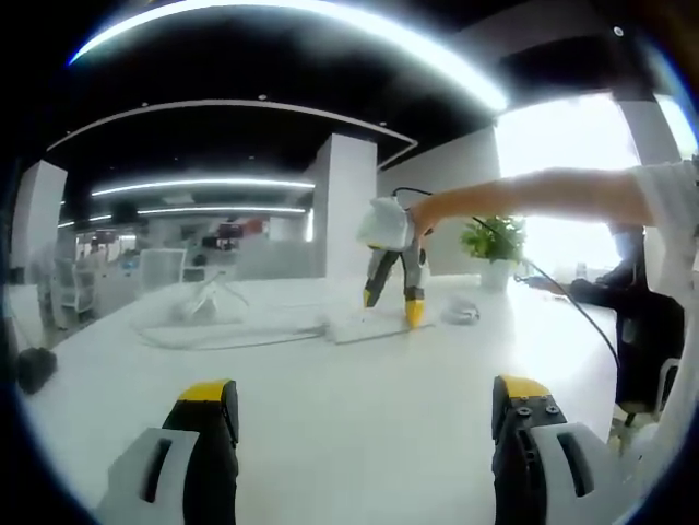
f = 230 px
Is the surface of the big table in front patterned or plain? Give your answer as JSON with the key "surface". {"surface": "plain"}
Please report the distance between the lens and pixel (212, 378). A rough figure will do. Say it as you would aloud. Seventeen centimetres.
From this vantage point, how far off is the desk at pixel (350, 427)? A rough figure will do. Say it as you would aloud. Fourteen centimetres.
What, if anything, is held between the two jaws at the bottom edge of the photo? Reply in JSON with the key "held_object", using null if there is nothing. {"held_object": null}
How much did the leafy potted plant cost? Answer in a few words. Can't tell from the photo
Estimate the true distance between pixel (286, 445) and the desk at pixel (350, 427). A rough figure will do. Say it as you would aloud. Five centimetres.
distance from pixel (365, 327) to pixel (212, 378)? A rough figure will do. Say it as you would aloud. Twenty-one centimetres.
